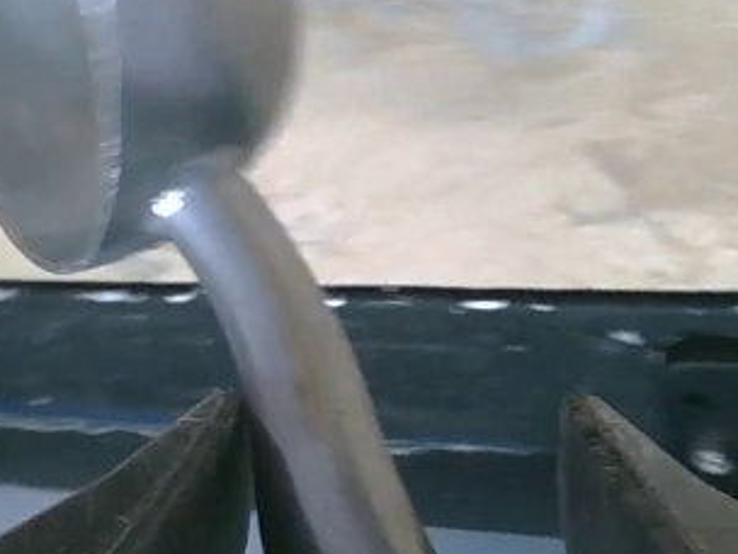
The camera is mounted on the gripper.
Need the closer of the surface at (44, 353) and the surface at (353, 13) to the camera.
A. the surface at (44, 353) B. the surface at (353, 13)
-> B
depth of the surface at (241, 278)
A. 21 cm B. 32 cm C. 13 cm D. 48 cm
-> C
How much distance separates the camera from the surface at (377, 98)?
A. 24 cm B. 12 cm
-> A
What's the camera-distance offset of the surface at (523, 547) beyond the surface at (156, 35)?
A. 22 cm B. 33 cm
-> A
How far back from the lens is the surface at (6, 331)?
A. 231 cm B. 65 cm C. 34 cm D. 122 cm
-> C
